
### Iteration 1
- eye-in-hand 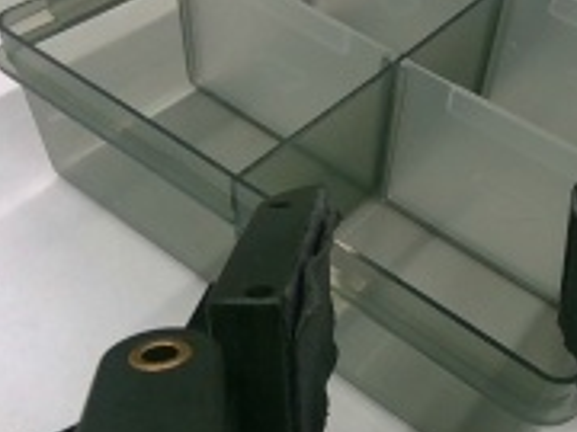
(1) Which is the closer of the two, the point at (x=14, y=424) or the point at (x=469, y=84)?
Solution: point at (x=14, y=424)
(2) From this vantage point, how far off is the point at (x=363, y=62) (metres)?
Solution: 0.151
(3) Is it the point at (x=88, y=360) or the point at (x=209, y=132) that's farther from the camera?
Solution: point at (x=209, y=132)

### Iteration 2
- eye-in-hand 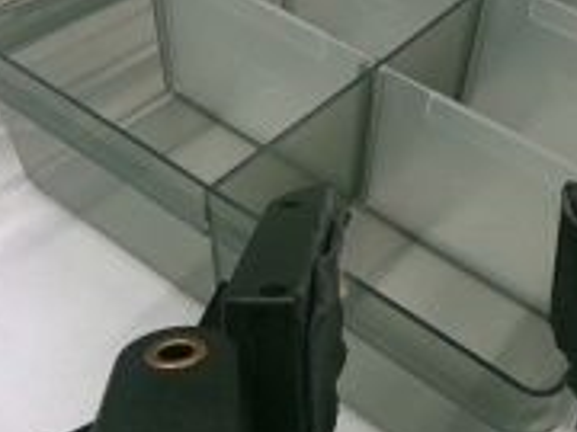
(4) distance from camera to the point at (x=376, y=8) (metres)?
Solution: 0.197

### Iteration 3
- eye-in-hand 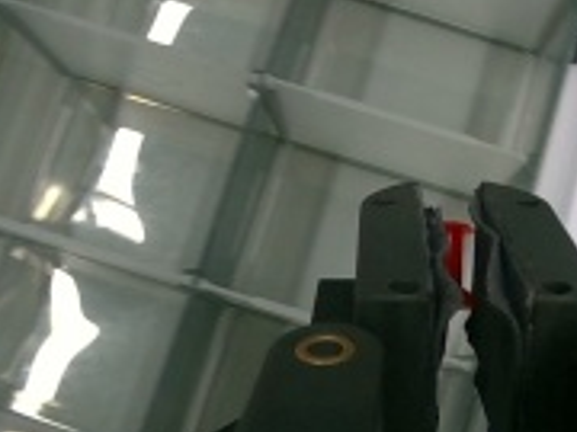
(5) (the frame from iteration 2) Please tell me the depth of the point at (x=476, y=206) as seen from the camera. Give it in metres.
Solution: 0.146
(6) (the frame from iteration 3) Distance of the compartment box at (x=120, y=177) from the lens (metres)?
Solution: 0.204
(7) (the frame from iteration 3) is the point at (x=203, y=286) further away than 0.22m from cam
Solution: no
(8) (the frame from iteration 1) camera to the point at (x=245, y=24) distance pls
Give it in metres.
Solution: 0.171
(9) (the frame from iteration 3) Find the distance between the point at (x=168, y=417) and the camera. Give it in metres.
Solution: 0.189
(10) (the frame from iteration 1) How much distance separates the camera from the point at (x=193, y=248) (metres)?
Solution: 0.151
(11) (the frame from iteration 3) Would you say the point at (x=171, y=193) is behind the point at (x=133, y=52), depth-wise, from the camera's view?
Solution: yes
